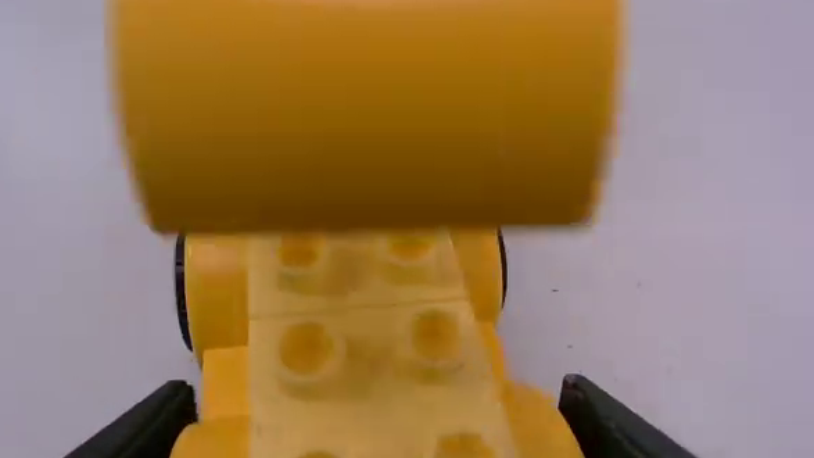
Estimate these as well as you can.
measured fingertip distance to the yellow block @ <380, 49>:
0.075 meters.
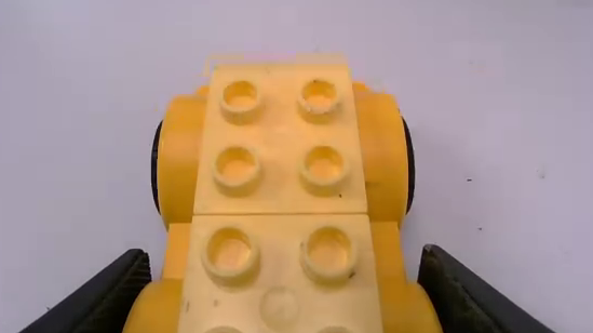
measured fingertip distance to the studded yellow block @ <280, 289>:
0.024 meters.
